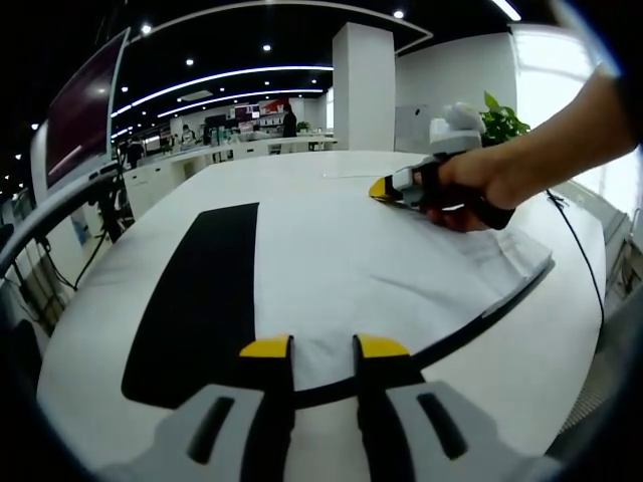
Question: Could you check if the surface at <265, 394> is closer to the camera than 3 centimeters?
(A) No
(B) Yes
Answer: A

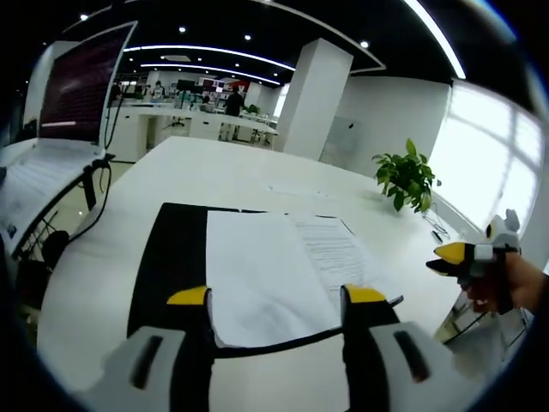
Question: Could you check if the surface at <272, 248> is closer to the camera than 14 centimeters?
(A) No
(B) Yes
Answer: A

